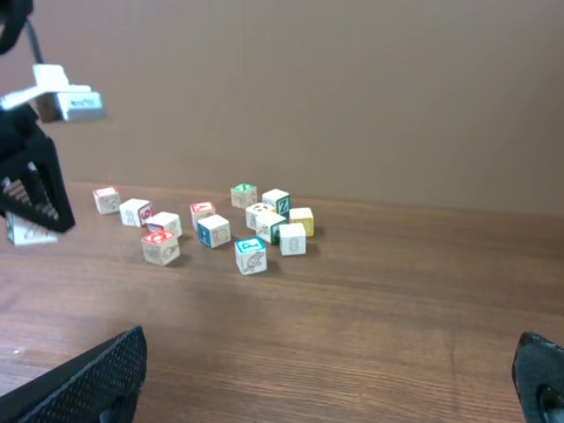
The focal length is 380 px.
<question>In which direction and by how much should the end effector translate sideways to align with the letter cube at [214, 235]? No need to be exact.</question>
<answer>I need to move sideways to line up with the letter cube at [214, 235], and the move is 149 mm left.</answer>
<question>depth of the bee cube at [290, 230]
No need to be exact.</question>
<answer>The bee cube at [290, 230] lies at roughly 470 mm from the camera.</answer>
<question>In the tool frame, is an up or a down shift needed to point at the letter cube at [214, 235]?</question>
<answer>For pointing at the letter cube at [214, 235], the required vertical shift in the tool frame is down.</answer>
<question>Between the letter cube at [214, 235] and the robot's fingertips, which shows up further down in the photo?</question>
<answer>The robot's fingertips are further down in the photo.</answer>
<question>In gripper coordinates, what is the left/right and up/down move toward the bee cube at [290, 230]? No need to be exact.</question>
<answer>The alignment correction needed for the bee cube at [290, 230] in gripper coordinates is 51 mm left and 147 mm down.</answer>
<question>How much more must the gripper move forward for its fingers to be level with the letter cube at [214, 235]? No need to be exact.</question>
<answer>Ignoring sideways offset, the letter cube at [214, 235] is ahead of the fingertips along the gripper's axis by 353 mm.</answer>
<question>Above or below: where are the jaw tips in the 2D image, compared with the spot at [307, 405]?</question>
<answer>The jaw tips appear above the spot at [307, 405] in the 2D image.</answer>
